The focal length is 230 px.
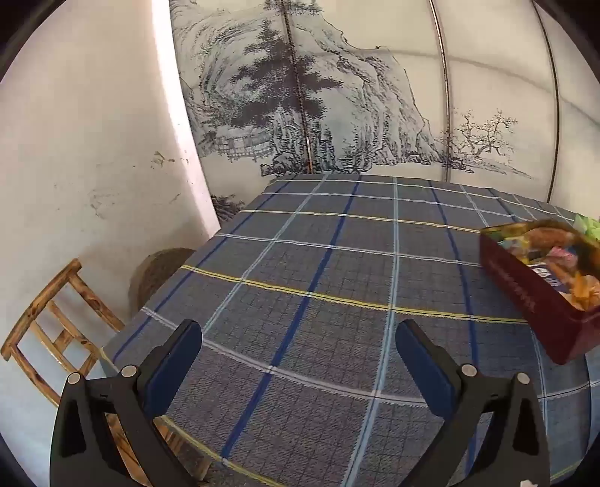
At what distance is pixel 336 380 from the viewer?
195 millimetres

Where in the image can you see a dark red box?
[525,296]

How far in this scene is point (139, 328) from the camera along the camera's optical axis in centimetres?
26.9

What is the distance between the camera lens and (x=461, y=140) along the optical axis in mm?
571

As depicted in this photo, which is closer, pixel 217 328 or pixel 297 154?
pixel 217 328

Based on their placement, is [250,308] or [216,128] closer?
[250,308]

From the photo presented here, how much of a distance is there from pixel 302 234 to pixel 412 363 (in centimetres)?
34.7

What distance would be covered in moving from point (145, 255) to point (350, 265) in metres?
0.852

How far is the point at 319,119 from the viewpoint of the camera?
690mm

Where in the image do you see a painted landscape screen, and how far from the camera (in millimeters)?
[338, 94], 618 millimeters

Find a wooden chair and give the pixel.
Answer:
(56, 337)

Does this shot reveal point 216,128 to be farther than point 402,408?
Yes

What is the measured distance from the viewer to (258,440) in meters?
0.150

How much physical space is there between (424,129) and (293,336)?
75.5 centimetres

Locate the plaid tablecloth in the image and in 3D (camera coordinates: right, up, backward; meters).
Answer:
(300, 281), at (0.003, -0.038, -0.317)

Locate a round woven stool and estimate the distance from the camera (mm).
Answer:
(158, 270), 794 mm

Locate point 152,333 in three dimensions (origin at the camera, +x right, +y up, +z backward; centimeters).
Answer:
(-20.4, -11.1, -26.2)

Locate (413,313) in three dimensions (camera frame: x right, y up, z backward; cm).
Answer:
(13.7, -7.1, -24.4)

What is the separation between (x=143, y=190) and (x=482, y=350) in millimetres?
1071

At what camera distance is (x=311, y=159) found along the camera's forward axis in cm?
78.9

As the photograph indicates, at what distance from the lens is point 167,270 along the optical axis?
830 millimetres

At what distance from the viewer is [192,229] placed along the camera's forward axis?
41.06 inches
